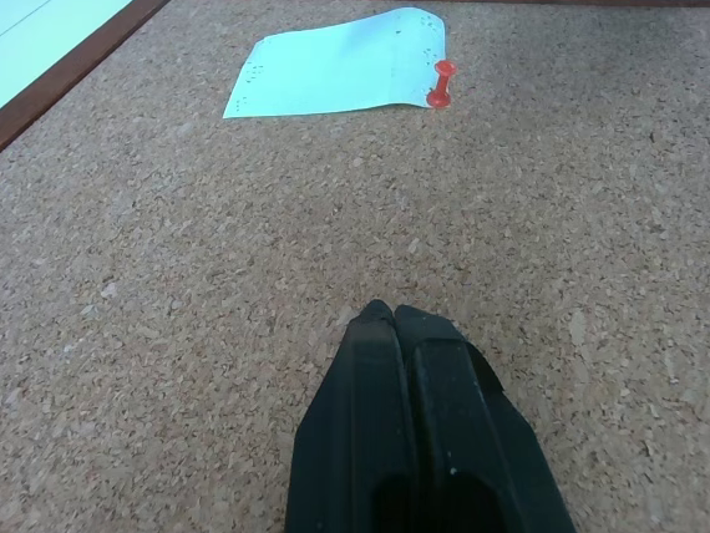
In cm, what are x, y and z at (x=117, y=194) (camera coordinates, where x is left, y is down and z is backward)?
(7.1, -2.1, -14.6)

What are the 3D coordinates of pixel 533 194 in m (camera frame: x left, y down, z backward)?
(-0.046, -0.018, -0.126)

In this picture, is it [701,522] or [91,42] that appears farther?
[91,42]

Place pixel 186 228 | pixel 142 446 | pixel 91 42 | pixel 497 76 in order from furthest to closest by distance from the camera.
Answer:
pixel 91 42
pixel 497 76
pixel 186 228
pixel 142 446

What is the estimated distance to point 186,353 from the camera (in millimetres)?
108

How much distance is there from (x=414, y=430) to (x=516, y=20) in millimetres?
171

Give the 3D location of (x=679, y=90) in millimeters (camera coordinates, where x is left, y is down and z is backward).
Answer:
(-96, -52, -145)

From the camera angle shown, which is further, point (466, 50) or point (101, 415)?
point (466, 50)

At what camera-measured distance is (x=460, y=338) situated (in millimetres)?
81

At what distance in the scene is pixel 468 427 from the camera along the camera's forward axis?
62mm

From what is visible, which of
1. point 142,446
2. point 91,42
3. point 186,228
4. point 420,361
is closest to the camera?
point 420,361

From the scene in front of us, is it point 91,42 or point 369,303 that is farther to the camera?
point 91,42

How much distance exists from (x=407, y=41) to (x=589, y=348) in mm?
131

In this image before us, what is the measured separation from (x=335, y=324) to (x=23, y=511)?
7.0cm

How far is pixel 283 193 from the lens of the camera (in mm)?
137

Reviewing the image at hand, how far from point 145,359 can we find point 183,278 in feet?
0.075

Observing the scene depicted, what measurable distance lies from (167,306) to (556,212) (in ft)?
0.320

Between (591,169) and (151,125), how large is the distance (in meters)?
0.139

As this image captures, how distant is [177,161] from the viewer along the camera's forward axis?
0.153 metres

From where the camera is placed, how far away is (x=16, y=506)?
0.091 meters

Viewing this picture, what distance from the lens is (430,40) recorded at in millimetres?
179

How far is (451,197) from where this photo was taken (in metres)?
0.129

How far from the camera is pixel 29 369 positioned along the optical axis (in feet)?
0.362
